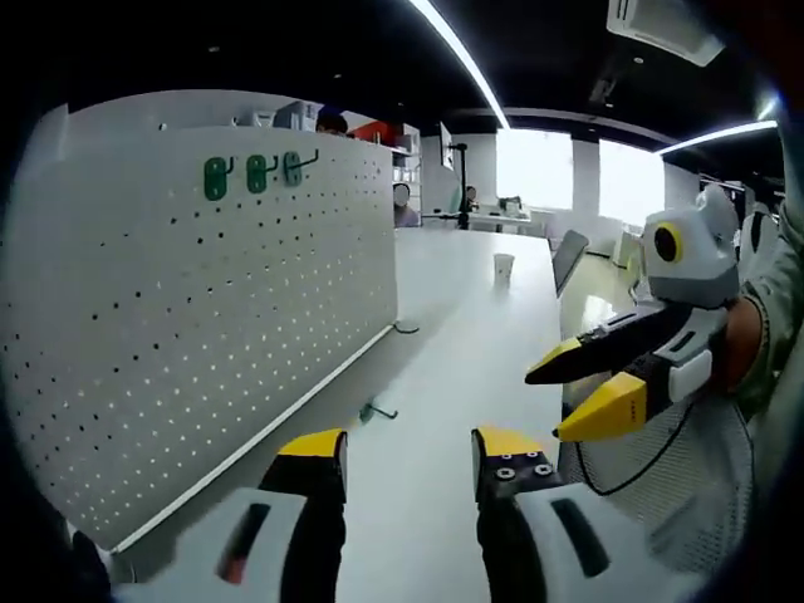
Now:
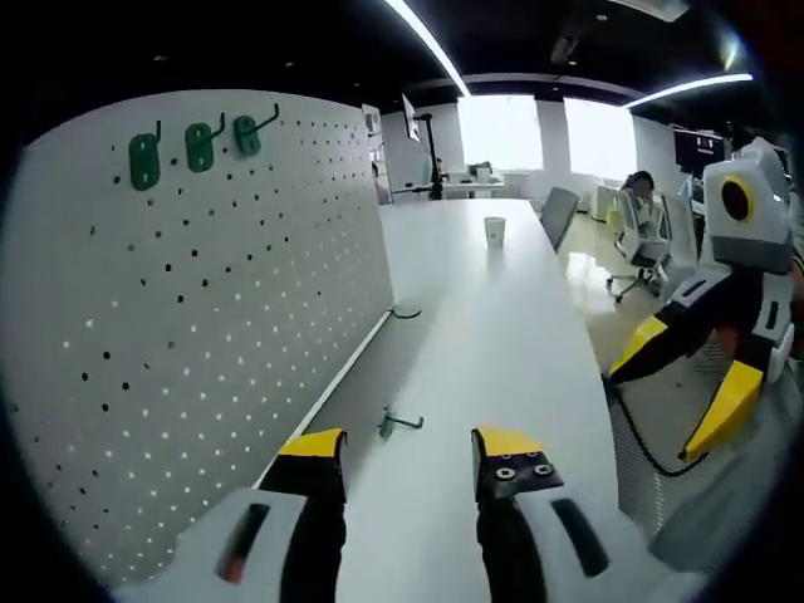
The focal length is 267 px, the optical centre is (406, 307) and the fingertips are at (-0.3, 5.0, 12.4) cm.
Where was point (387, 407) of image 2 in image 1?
[371, 398]
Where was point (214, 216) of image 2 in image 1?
[262, 228]
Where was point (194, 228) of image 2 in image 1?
[246, 234]
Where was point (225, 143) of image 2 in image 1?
[276, 173]
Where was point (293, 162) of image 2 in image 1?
[326, 192]
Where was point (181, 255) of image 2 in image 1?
[233, 253]
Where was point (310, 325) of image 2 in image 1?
[309, 331]
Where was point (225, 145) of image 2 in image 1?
[275, 174]
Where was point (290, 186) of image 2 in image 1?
[322, 211]
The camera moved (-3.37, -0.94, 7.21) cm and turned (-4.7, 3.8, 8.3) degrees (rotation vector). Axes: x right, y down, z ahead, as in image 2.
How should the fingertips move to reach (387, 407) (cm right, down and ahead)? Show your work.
In image 1: (371, 398)
Lens distortion: small
With the camera's turn undone = (371, 398) rotated by (4.7, -3.8, -8.3) degrees = (366, 380)
Disparity in y = 380 - 407 = -27 px
Pixels from centre = 380 - 307 = 73 px
Depth = (focal length * move down - pixels from centre * move ahead) / disparity = (267 * (-0.94) - 73 * 7.21) / (-27) = (-250.98 - 526.33) / (-27) = -777.31 / (-27) = 28.8 cm
Right of the camera: about -2.2 cm
Down from the camera: about 11.4 cm
Offset = (right, down, depth) - fingertips = (-2.2, 11.4, 28.8) - (-0.3, 5.0, 12.4) = (-1.9, 6.4, 16.4) cm
Would the fingertips close on that exact spot? no
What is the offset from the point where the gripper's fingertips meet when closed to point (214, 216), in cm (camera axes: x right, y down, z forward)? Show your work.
In image 1: (262, 228)
Lens distortion: too large to triangulate
Depth: about 16.4 cm
Right of the camera: about -15.4 cm
Down from the camera: about -7.3 cm
Offset = (right, down, depth) - fingertips = (-15.4, -7.3, 16.4) - (-0.3, 5.0, 12.4) = (-15.1, -12.3, 4.0) cm
Would the fingertips close on that exact spot? no
